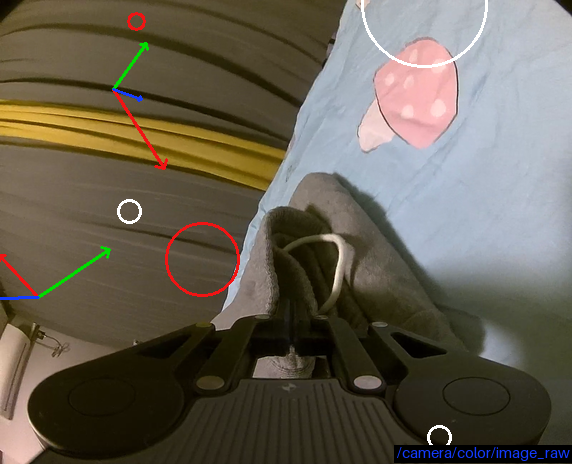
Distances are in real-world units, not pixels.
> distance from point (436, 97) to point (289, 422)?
216 millimetres
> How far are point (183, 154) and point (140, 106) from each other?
312 millimetres
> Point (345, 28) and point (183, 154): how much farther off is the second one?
710 millimetres
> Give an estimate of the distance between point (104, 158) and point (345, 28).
1151 millimetres
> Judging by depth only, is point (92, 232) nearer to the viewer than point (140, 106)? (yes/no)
No
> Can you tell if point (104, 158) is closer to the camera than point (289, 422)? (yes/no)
No
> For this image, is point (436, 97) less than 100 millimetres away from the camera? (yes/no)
No
